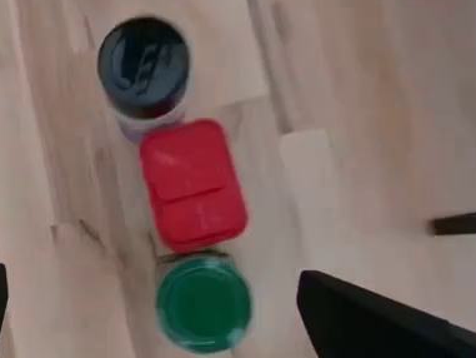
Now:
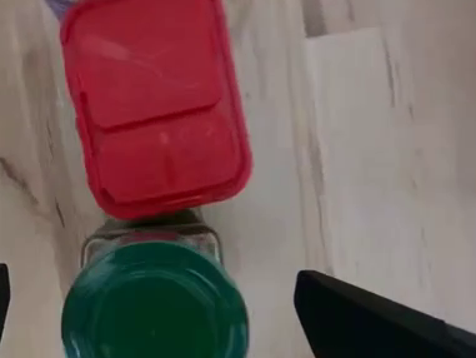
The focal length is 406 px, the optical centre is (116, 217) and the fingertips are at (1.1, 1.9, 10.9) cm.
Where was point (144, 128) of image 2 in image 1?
[188, 200]
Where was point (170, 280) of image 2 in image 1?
[209, 276]
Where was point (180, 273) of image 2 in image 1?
[215, 273]
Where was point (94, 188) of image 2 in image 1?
[161, 234]
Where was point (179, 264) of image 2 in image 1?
[215, 267]
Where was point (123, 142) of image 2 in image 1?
[177, 208]
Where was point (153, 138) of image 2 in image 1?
[193, 205]
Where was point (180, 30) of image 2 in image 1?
[204, 148]
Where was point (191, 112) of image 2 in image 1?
[213, 190]
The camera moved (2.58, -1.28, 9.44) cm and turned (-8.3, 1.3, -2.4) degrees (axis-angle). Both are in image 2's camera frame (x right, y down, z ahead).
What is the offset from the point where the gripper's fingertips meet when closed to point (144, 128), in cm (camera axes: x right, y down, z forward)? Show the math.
Same point in image 1: (188, 200)
Lens distortion: small
Without the rotation = (188, 200) rotated by (8.3, -1.3, 2.4) degrees = (182, 143)
Shift in x = 182 - 144 = 38 px
Pixels from centre = 182 - 116 = 66 px
Depth = (focal length * move right - pixels from centre * move ahead) / shift = (406 * 2.58 - 66 * 9.44) / 38 = (1047.48 - 623.04) / 38 = 424.44 / 38 = 11.2 cm
Right of the camera = (x - centre x) * depth / focal length = (144 - 116) * 11.2 / 406 = 0.8 cm
Down from the camera = (y - centre y) * depth / focal length = (128 - 217) * 11.2 / 406 = -2.5 cm
From the fingertips = (right, down, depth) - fingertips = (0.8, -2.5, 11.2) - (1.1, 1.9, 10.9) = (-0.3, -4.4, 0.3) cm
If I closed now, would that point be between the fingertips? no
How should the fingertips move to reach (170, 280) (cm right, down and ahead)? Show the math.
Same point in image 1: (209, 276)
Lens distortion: small
Without the rotation = (209, 276) rotated by (8.3, -1.3, 2.4) degrees = (197, 220)
Shift in y = 220 - 280 = -60 px
Pixels from centre = 220 - 217 = 3 px
Depth = (focal length * move down - pixels from centre * move ahead) / shift = (406 * (-1.28) - 3 * 9.44) / (-60) = (-519.68 - 28.32) / (-60) = -548 / (-60) = 9.1 cm
Right of the camera = (x - centre x) * depth / focal length = (170 - 116) * 9.1 / 406 = 1.2 cm
Down from the camera = (y - centre y) * depth / focal length = (280 - 217) * 9.1 / 406 = 1.4 cm
From the fingertips = (right, down, depth) - fingertips = (1.2, 1.4, 9.1) - (1.1, 1.9, 10.9) = (0.1, -0.5, -1.8) cm
If I closed now, would that point be between the fingertips? maybe
